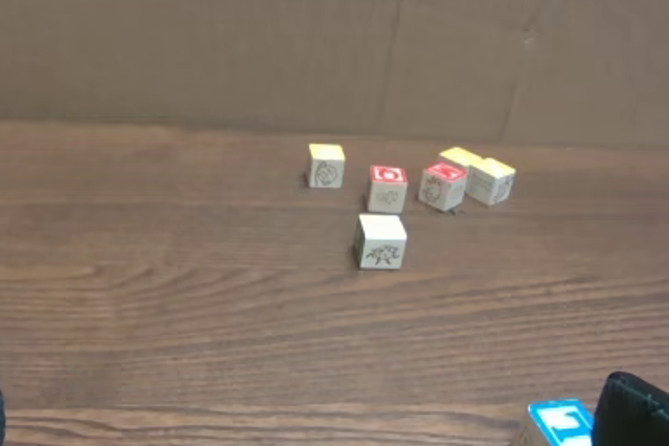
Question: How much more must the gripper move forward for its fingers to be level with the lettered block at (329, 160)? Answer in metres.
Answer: 0.398 metres

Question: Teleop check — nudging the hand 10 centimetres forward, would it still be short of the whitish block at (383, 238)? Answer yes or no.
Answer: Yes

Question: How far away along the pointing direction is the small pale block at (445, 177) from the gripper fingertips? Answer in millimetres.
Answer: 378 millimetres

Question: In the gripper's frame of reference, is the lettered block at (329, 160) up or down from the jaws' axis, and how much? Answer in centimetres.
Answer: Down 11.4 centimetres

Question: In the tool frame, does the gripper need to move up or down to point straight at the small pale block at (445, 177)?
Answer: Down

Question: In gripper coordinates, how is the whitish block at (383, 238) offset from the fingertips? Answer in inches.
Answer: Right 2.6 inches; down 4.9 inches; forward 10.8 inches

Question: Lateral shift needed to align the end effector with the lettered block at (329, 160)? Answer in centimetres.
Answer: Right 3.4 centimetres

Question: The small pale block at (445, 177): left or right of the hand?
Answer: Right

